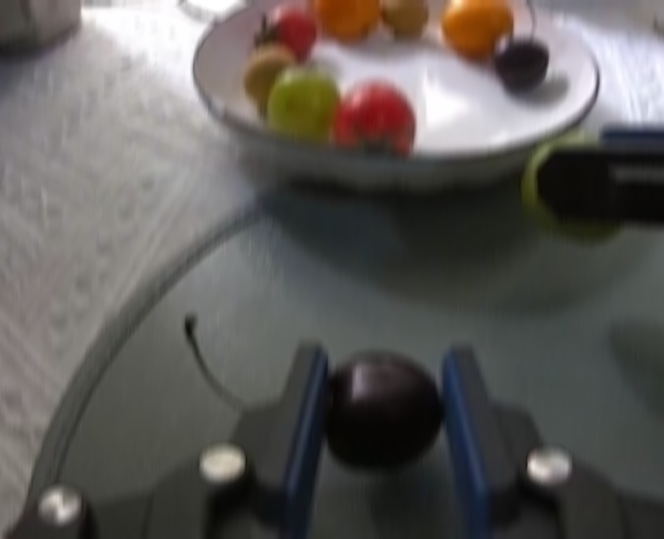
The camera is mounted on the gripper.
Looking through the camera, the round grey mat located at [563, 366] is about 15 centimeters away.
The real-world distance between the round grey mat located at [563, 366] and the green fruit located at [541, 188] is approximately 6 centimeters.
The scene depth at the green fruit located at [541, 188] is 13 centimeters.
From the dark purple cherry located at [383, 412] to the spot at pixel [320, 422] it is 2 centimeters.
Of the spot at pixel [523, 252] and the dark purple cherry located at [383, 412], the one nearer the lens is the dark purple cherry located at [383, 412].
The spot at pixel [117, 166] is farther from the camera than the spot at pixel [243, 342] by 6 centimeters.
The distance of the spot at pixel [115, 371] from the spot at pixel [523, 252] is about 14 centimeters.
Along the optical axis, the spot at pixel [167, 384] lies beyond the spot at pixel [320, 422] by 5 centimeters.
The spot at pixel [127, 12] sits 32 centimeters from the camera.
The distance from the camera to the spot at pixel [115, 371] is 16 centimeters.
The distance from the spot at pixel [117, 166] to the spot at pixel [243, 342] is 11 centimeters.
